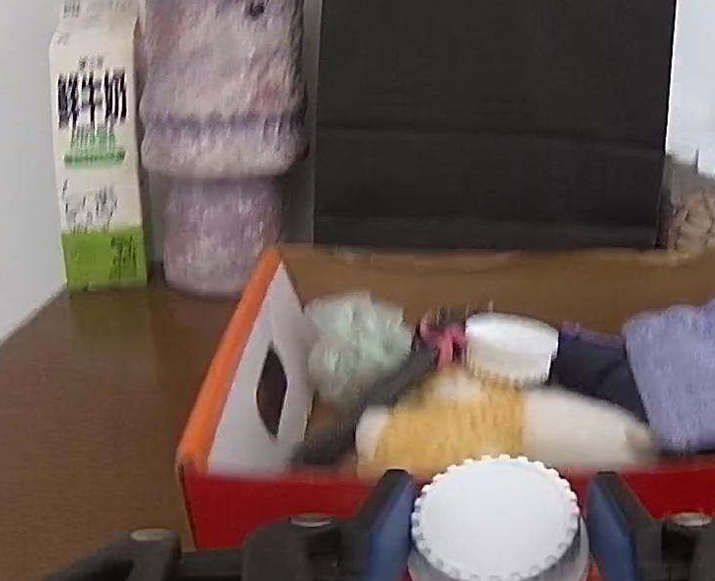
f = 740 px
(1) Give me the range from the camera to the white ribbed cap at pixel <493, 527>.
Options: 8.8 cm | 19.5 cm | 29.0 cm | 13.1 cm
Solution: 13.1 cm
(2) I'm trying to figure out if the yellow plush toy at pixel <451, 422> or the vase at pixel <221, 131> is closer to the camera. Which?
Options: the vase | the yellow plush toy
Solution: the yellow plush toy
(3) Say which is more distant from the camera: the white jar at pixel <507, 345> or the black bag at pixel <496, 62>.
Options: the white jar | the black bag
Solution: the black bag
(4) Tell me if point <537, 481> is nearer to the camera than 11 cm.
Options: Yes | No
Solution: No
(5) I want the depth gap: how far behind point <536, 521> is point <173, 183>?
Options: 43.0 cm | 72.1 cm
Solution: 43.0 cm
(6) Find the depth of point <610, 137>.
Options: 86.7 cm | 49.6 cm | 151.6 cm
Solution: 49.6 cm
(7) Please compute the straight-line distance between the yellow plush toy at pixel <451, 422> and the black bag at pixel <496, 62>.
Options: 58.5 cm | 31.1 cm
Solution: 31.1 cm
